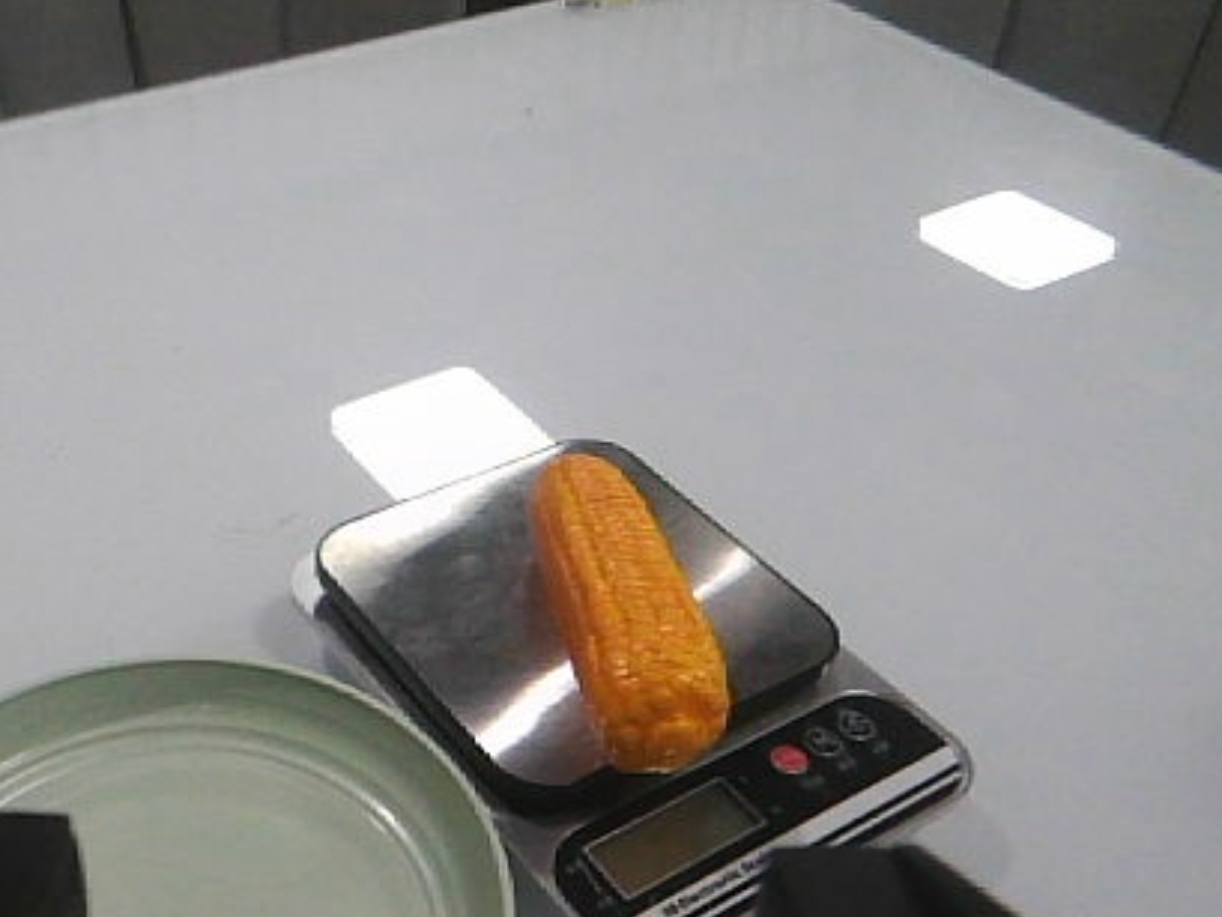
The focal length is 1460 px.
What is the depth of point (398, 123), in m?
0.851
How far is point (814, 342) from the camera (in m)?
0.687
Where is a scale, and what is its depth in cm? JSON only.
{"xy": [431, 604], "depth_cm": 48.2}
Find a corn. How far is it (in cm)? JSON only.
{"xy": [643, 643], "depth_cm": 41.6}
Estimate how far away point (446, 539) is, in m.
0.509
